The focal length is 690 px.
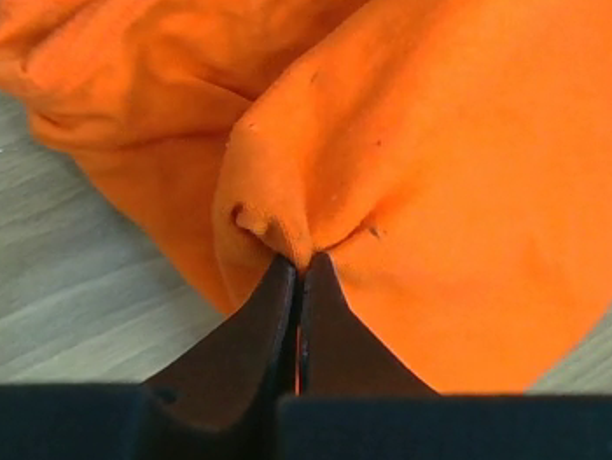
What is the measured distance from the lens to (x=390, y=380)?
82 mm

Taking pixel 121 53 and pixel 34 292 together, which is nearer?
pixel 121 53

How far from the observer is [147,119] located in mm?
189

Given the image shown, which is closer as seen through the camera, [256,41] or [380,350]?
[380,350]

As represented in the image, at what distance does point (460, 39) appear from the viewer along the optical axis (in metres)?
0.16

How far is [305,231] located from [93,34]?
0.08 metres

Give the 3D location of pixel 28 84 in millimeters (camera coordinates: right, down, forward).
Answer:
(-67, -35, 165)

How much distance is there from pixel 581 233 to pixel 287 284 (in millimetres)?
148

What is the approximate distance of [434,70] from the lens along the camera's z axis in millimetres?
162

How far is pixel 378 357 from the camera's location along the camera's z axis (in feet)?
0.29

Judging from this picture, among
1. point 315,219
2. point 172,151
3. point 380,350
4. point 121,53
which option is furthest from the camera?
point 172,151

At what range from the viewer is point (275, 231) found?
0.451 feet

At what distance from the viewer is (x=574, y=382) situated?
1.072ft

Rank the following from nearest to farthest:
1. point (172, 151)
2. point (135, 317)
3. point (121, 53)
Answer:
point (121, 53) → point (172, 151) → point (135, 317)

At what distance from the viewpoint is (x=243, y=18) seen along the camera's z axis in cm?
19.5

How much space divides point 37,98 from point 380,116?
0.09m

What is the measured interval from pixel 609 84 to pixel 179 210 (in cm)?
14.3

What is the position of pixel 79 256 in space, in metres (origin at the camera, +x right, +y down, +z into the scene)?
(-0.066, 0.007, 0.205)

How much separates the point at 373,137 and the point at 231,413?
100 millimetres

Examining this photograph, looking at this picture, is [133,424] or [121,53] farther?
[121,53]

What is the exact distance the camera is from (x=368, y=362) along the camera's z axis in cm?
8.7

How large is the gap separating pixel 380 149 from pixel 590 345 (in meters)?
0.22

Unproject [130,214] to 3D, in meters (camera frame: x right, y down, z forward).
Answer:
(-0.050, -0.005, 0.197)
